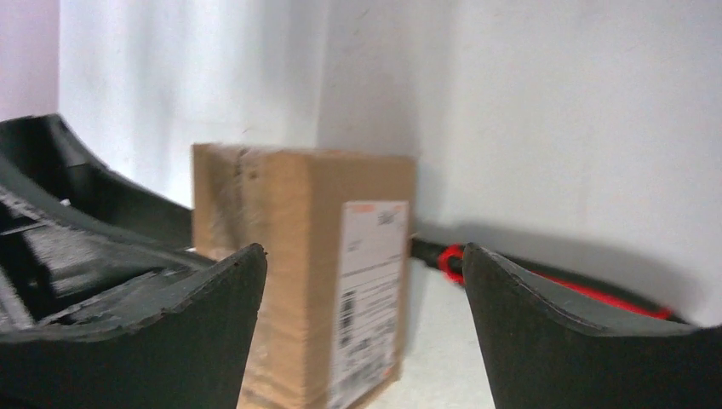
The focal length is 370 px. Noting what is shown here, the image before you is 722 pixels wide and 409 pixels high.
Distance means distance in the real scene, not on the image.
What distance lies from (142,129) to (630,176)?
47.9 cm

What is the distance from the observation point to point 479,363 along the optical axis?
27.1cm

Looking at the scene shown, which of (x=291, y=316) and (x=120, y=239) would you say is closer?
(x=120, y=239)

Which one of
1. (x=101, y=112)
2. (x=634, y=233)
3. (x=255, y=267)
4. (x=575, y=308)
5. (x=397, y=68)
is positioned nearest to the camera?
(x=575, y=308)

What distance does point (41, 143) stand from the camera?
203mm

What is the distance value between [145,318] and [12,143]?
0.176 m

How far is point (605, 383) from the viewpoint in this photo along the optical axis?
6.1cm

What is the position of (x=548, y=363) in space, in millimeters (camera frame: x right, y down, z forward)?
(40, 35, 79)

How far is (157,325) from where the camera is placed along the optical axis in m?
0.075

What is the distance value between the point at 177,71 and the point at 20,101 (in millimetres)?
324

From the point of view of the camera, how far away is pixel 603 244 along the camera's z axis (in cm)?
22.6

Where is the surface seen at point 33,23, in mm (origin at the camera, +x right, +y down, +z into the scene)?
(-470, -258, 517)

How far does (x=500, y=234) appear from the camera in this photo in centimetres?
25.5

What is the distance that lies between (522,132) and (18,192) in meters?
0.262

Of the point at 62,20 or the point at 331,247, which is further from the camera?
the point at 62,20

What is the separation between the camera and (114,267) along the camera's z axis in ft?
0.535

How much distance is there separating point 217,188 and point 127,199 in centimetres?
6.8

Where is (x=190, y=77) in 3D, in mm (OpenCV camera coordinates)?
(-183, -135, 383)

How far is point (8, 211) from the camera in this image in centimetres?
14.0

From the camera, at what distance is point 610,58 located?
0.703 feet

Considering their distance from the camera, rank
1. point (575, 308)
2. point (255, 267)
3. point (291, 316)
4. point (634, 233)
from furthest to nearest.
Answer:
point (634, 233) → point (291, 316) → point (255, 267) → point (575, 308)

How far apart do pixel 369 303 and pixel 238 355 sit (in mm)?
123
